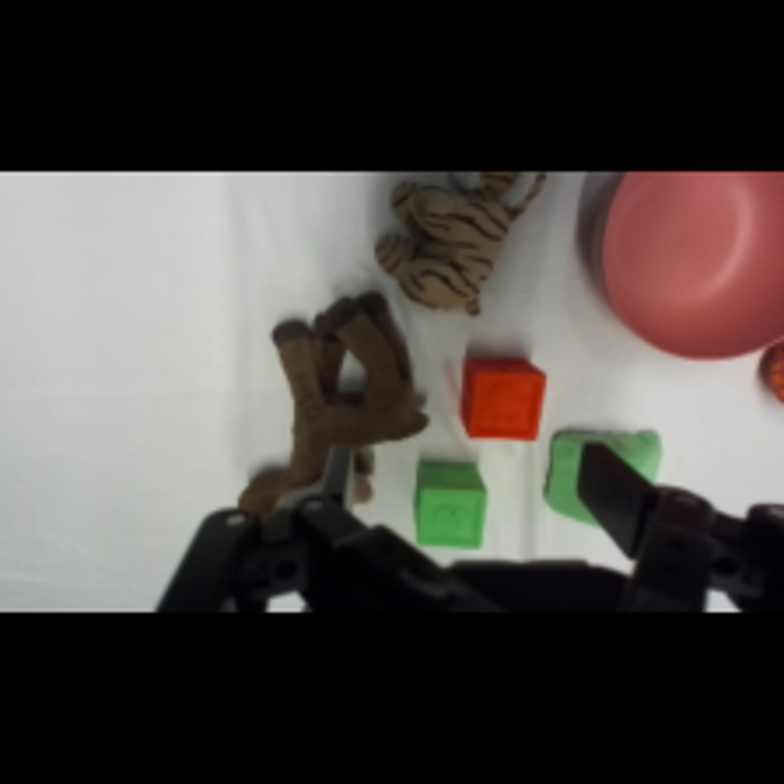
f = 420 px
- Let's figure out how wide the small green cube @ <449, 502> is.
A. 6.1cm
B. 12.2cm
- A
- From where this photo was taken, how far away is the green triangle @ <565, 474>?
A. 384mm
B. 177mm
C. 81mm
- A
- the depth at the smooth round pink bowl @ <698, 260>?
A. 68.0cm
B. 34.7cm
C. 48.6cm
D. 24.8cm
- B
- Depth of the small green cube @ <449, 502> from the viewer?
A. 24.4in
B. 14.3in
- B
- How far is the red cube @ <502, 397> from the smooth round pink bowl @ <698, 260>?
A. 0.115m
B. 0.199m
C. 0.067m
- B
